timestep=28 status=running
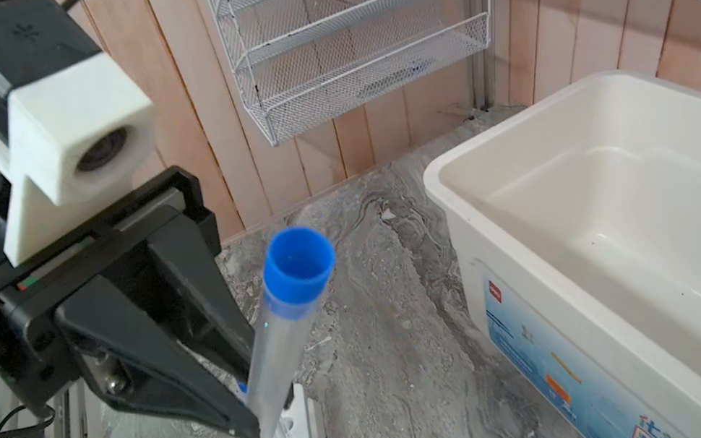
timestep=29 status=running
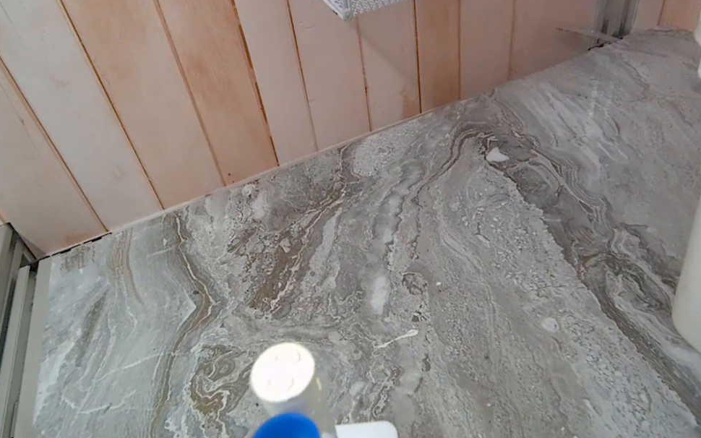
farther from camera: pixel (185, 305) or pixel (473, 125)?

pixel (473, 125)

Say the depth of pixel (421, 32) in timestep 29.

0.552 metres

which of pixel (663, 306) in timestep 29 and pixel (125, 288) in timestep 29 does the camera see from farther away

pixel (125, 288) in timestep 29

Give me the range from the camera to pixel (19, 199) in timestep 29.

0.483 metres

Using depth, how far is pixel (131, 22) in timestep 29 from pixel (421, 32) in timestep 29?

0.298 metres

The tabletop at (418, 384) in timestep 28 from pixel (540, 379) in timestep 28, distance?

0.115 metres

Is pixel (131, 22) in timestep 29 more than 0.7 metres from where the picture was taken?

no

